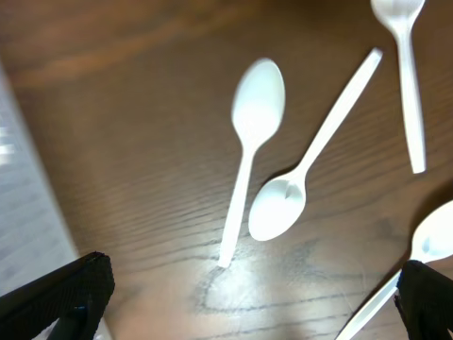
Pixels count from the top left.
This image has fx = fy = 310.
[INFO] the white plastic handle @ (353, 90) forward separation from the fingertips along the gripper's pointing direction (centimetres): 15.6
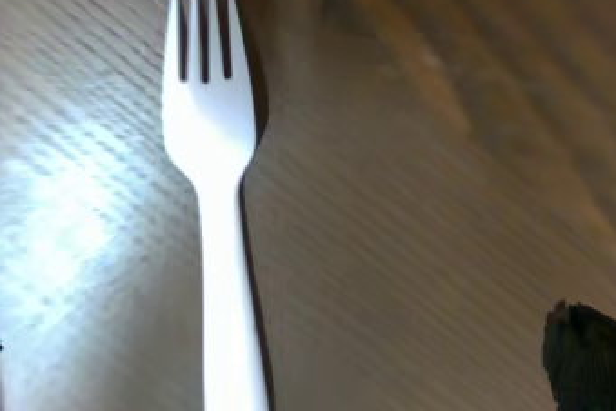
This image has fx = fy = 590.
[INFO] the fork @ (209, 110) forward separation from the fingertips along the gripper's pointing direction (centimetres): 8.3
